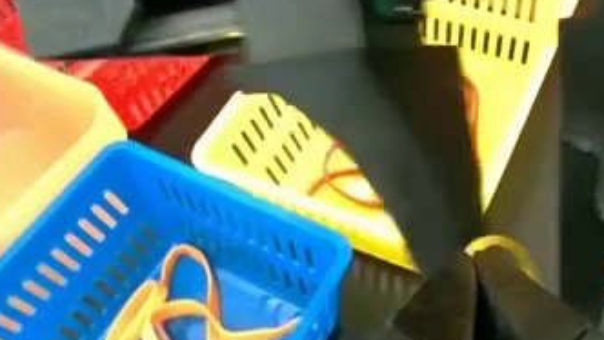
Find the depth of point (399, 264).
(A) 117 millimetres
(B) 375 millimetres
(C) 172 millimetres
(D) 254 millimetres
D
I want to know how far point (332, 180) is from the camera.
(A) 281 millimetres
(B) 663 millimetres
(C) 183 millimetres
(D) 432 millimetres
A
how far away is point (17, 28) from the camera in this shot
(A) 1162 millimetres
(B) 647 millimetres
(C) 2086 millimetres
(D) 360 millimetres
D
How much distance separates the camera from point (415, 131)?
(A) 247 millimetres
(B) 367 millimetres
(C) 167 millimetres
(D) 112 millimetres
D
